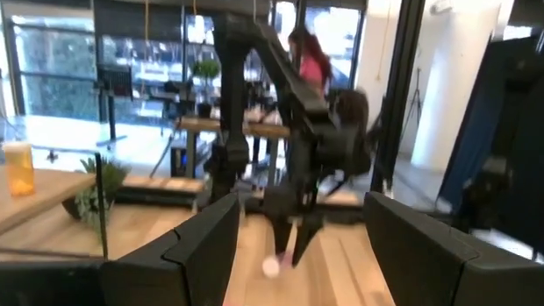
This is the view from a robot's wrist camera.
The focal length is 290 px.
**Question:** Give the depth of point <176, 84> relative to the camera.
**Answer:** 420 cm

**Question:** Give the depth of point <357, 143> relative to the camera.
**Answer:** 41 cm

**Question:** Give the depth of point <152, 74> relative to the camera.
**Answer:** 417 cm

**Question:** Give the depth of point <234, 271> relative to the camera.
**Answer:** 46 cm

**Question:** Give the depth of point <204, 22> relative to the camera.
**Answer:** 401 cm

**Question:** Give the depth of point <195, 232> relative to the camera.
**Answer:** 7 cm

